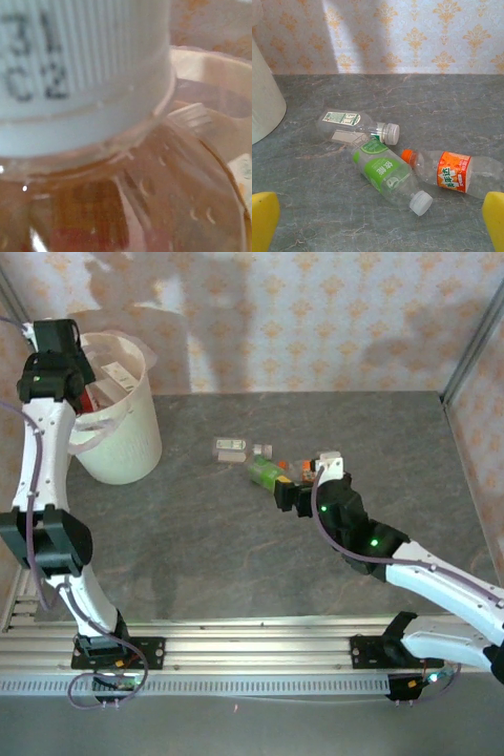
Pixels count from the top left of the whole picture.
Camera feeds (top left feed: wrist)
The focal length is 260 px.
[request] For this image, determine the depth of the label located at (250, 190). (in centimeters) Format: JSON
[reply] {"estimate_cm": 21.6}
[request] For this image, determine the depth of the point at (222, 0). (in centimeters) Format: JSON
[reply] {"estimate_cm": 29.4}
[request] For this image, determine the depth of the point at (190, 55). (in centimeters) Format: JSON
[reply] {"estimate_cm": 21.1}
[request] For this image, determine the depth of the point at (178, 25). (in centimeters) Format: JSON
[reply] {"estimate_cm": 33.7}
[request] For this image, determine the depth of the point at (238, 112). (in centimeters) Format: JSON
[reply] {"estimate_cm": 23.3}
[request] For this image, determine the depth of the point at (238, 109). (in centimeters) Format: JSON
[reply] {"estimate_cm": 23.1}
